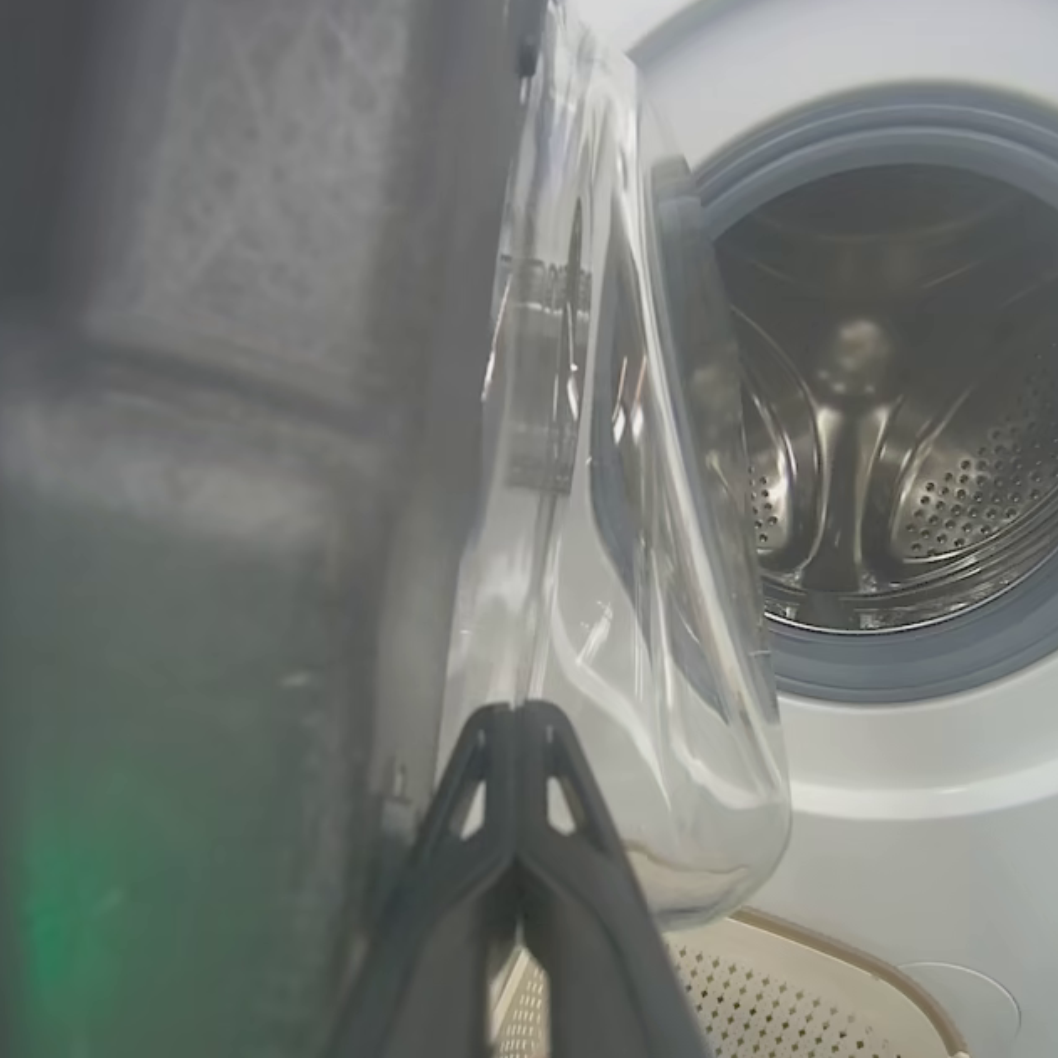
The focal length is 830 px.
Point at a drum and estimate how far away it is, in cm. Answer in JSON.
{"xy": [909, 445], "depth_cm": 48.1}
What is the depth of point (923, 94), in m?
0.35
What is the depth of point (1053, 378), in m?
0.43
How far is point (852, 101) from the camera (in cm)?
36.2
